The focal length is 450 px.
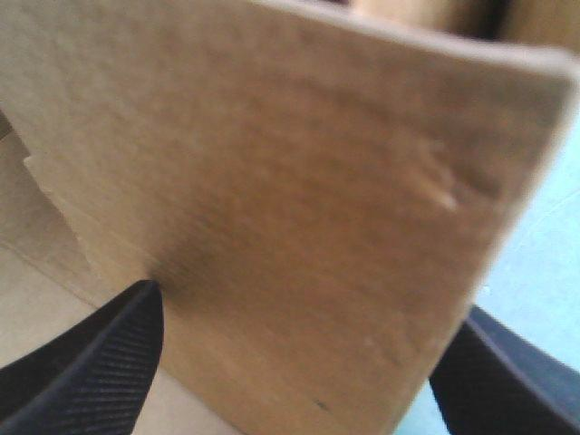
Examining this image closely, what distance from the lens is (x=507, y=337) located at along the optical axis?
91 millimetres

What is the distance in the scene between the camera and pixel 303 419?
0.13 m

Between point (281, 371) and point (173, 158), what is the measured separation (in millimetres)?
66

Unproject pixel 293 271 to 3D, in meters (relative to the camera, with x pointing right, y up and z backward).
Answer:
(0.001, -0.014, -0.085)

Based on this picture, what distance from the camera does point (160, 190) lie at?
0.10 m

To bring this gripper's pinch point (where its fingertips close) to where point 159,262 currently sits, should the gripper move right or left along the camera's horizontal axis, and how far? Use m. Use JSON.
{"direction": "left", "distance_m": 0.036}

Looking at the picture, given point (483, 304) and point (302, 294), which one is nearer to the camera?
point (302, 294)

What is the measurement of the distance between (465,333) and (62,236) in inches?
9.01

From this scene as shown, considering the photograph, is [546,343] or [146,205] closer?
[146,205]

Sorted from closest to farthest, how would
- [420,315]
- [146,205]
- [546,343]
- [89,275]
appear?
[420,315] < [146,205] < [546,343] < [89,275]

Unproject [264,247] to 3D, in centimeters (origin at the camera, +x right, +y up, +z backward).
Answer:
(-0.5, -1.0, -8.6)

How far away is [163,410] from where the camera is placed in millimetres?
202

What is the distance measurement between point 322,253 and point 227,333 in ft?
0.19

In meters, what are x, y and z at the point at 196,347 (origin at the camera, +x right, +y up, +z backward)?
(-0.031, -0.050, -0.150)

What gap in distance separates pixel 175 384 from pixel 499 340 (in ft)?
0.53

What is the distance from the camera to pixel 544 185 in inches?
9.56

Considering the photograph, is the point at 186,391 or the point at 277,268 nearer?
the point at 277,268

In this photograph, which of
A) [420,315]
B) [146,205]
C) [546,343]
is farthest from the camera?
[546,343]

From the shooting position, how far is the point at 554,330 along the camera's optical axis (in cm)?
20.6

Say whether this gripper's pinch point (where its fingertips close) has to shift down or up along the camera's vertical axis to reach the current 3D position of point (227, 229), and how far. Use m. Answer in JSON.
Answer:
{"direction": "up", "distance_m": 0.025}

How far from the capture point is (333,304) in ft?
0.28

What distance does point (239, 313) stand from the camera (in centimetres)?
11.0

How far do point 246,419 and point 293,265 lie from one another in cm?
11.6

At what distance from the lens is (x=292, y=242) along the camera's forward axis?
0.08 meters

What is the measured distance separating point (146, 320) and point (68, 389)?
0.04 m

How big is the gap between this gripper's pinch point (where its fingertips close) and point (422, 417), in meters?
0.11

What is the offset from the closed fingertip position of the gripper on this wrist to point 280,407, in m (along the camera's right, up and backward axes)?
(-0.004, -0.033, -0.017)
